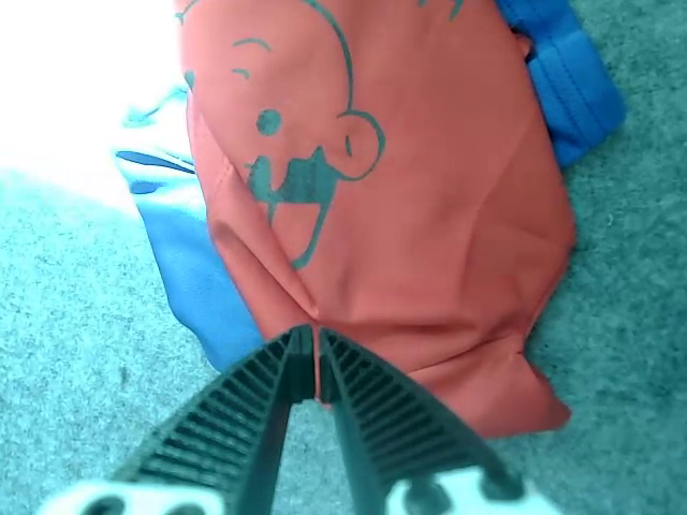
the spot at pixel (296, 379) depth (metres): 0.12
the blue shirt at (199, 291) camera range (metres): 0.21
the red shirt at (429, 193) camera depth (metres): 0.19
